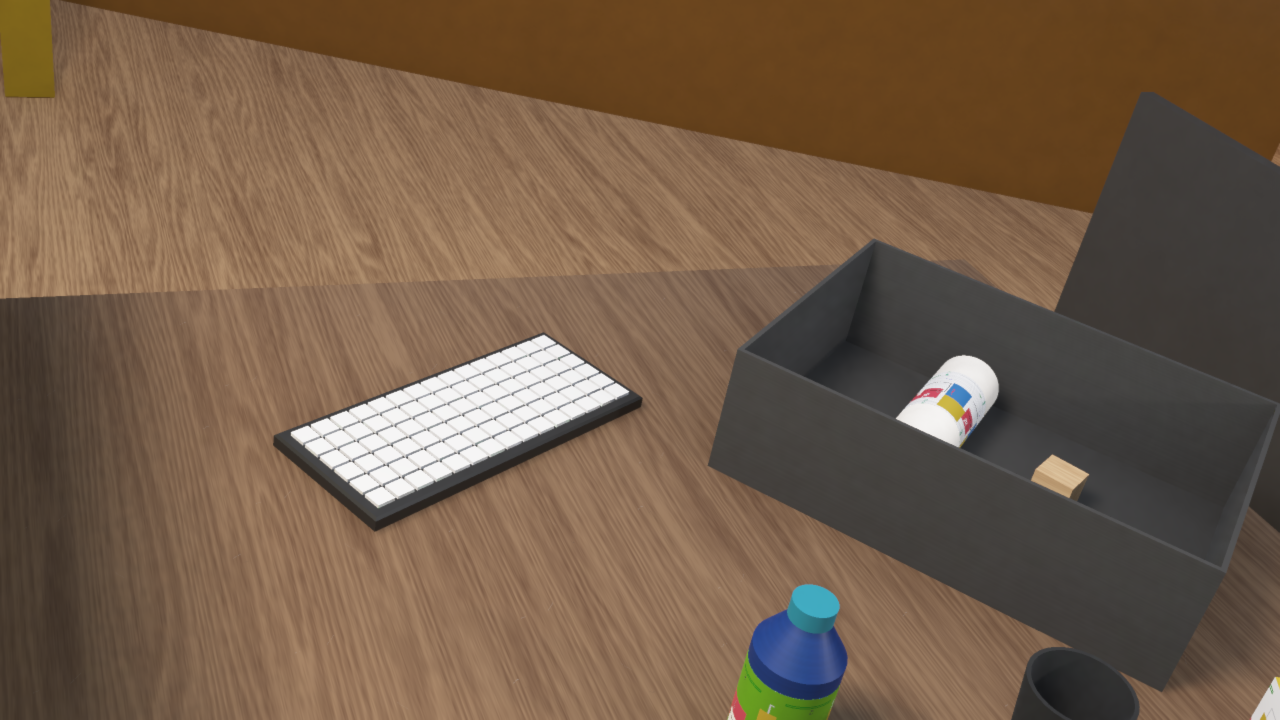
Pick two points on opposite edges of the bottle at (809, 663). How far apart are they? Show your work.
True span ≈ 6.0 cm
Edge pixels: (750, 645), (843, 674)
Span in the image = √((843 − 750)² + (674 − 645)²) = 97 px
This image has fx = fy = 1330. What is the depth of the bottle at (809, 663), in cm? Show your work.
Distance from the camera = focal length × true span / span in the image = 1330 × 6.0 / 97 = 82.3 cm
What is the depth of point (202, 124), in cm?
334.6
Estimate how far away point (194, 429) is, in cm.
107.0
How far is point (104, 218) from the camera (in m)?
2.866
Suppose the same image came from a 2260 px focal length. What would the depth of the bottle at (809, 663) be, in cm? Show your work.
Distance from the camera = focal length × true span / span in the image = 2260 × 6.0 / 97 = 139.8 cm
